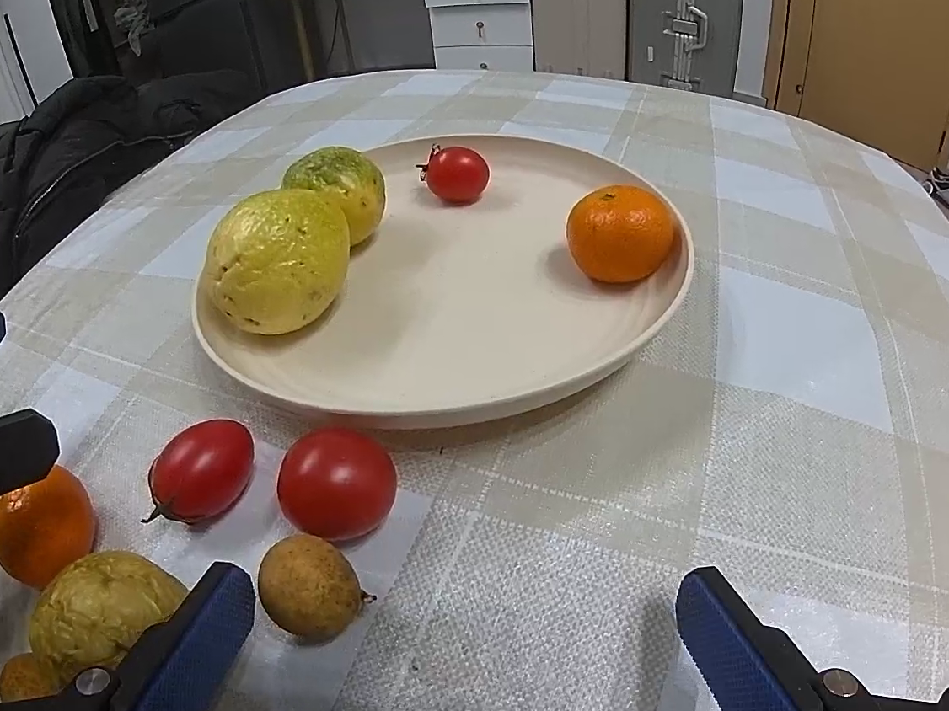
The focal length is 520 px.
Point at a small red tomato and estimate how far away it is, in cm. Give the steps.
Pixel: (339, 480)
Edges: (281, 466), (393, 503)
Span in the image = sqrt((393 - 281)**2 + (503 - 466)**2) = 118 px
Actual span ~ 3.2 cm
Distance from the camera = focal length * actual span / span in the image = 520 * 3.2 / 118 = 14.1 cm
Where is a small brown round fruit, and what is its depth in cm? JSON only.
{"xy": [311, 594], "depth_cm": 11.4}
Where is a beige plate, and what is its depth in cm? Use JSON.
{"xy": [465, 317], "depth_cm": 19.6}
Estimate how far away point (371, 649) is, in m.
0.12
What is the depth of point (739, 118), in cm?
34.8
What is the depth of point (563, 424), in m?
0.16
